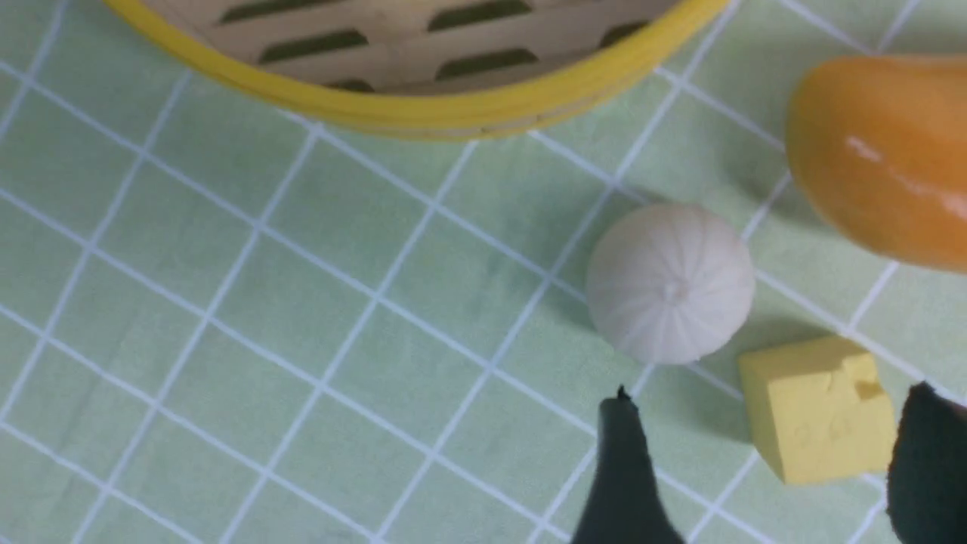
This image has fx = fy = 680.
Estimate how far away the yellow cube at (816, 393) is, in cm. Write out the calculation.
True size ≈ 4.6 cm
Endpoints: (806, 340), (834, 480)
Size in pixels = sqrt((834 - 806)^2 + (480 - 340)^2) = 143 px
Depth = focal length * true size / size in pixels = 680 * 4.6 / 143 = 21.9 cm
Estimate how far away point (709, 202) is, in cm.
23.3
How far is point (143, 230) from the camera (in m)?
0.243
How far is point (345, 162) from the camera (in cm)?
23.6
